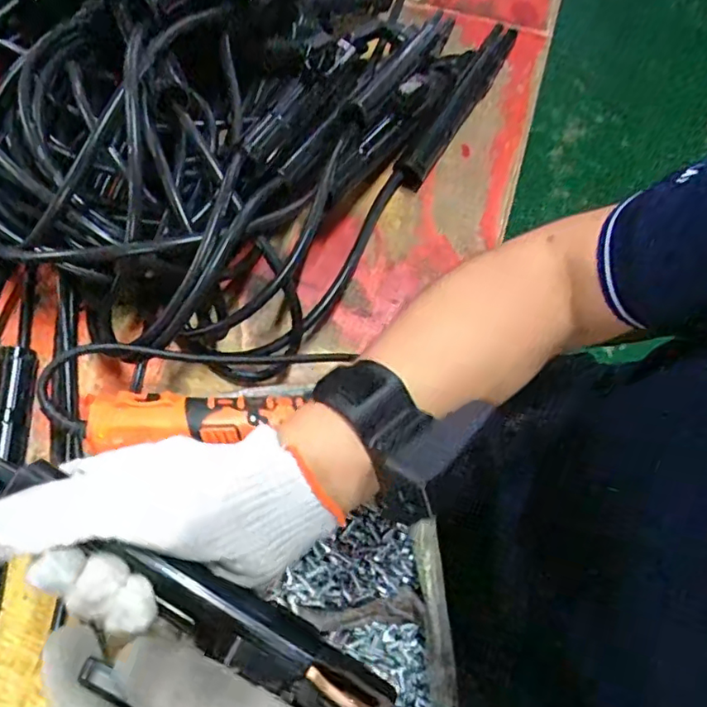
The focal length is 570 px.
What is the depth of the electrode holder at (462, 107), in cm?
53.3
